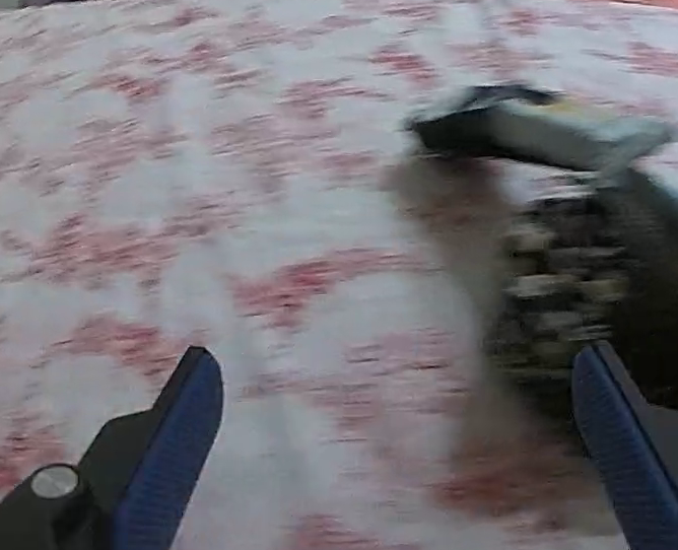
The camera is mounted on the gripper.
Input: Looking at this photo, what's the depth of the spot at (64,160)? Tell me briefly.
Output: The spot at (64,160) has a depth from the camera of 29.5 centimeters.
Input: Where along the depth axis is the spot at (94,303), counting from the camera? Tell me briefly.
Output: Seen from the camera, the spot at (94,303) lies at a depth of 23.0 centimeters.
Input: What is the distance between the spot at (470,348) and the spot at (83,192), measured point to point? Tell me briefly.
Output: Taking depth into account, the spot at (470,348) and the spot at (83,192) are 18.9 centimeters apart.
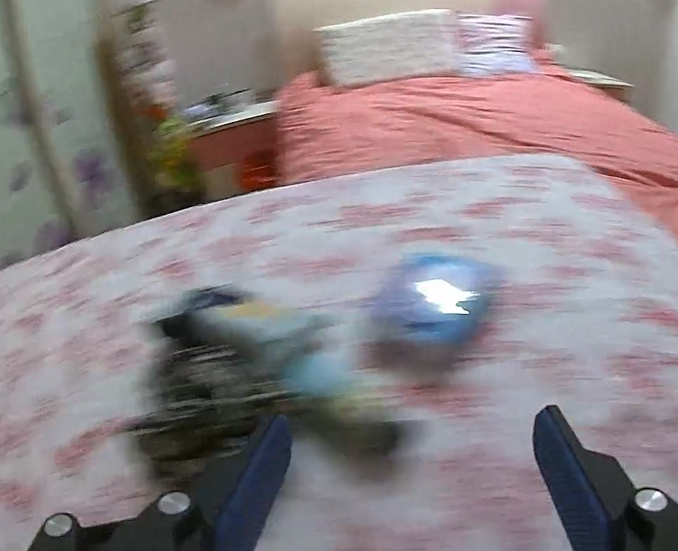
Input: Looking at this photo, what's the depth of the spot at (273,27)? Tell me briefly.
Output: The spot at (273,27) has a depth from the camera of 192.0 centimeters.
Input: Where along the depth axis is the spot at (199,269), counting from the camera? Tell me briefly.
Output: Seen from the camera, the spot at (199,269) lies at a depth of 33.5 centimeters.
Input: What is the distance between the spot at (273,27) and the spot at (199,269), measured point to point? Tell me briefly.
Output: Taking depth into account, the spot at (273,27) and the spot at (199,269) are 203.0 centimeters apart.
